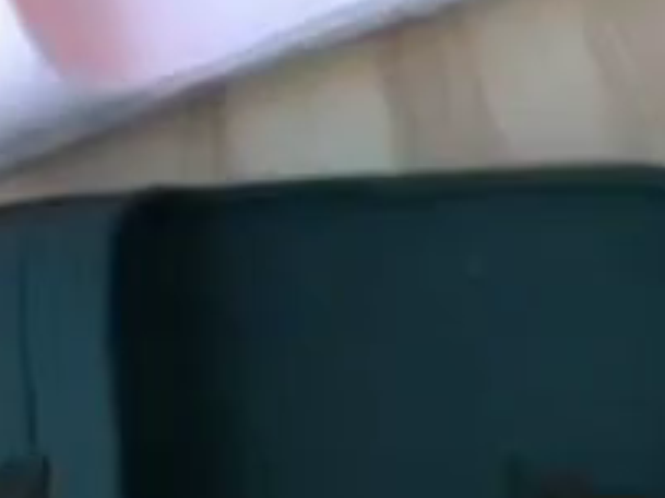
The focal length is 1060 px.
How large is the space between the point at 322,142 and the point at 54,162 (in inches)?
2.75

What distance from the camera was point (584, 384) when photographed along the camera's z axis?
0.220m

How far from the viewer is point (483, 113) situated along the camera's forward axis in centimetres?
24.9

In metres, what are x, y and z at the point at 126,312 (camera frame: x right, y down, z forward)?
(-0.042, 0.013, 0.210)

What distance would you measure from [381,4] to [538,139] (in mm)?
47

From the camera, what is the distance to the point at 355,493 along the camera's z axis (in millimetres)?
226

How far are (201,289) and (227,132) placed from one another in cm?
4.9

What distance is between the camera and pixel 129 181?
0.266m

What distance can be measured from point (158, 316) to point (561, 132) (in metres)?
0.098

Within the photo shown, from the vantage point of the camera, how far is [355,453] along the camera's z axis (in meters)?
0.227

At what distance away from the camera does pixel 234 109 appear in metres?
0.260

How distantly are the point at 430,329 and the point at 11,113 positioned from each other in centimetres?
10.1

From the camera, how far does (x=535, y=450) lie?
0.222 metres

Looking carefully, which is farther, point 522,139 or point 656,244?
point 522,139

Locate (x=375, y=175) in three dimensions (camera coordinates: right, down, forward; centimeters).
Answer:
(0.8, -1.5, 23.2)

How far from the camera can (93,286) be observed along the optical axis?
8.12 inches

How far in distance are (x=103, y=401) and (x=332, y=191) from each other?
6.7cm

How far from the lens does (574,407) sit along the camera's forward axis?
0.220m

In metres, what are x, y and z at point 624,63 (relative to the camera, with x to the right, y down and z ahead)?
(0.062, -0.040, 0.244)
